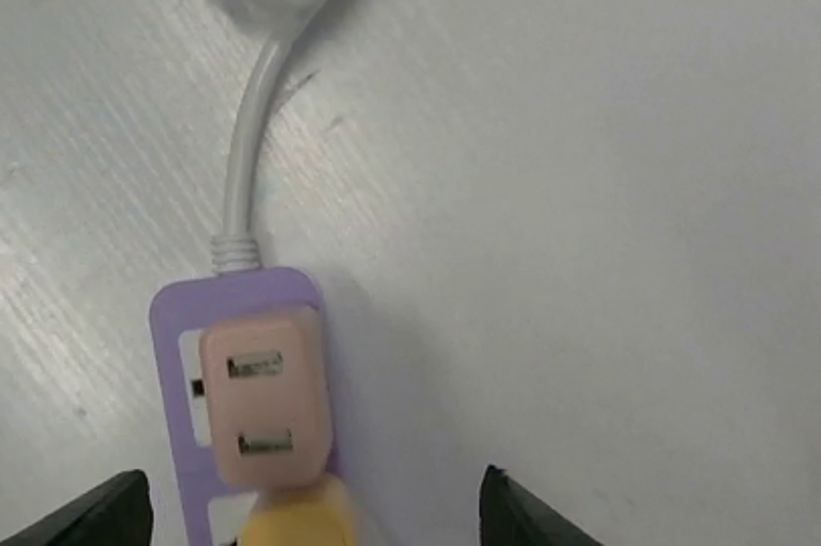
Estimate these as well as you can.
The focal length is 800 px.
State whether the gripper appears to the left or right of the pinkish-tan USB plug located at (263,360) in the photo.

Right

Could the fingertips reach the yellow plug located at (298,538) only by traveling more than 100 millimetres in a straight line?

No

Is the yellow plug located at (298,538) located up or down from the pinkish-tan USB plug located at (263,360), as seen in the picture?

Down

